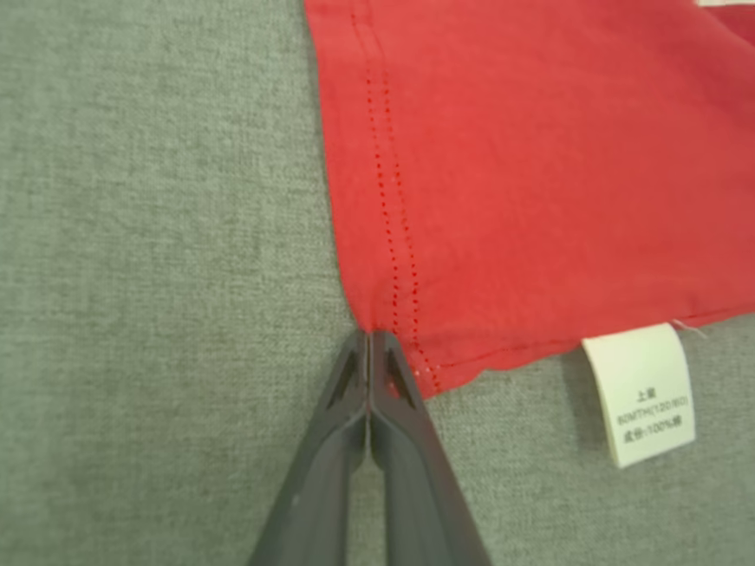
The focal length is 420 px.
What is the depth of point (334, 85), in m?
0.10
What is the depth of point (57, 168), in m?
0.08
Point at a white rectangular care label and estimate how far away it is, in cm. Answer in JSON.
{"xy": [640, 394], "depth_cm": 10.1}
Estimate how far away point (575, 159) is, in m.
0.12
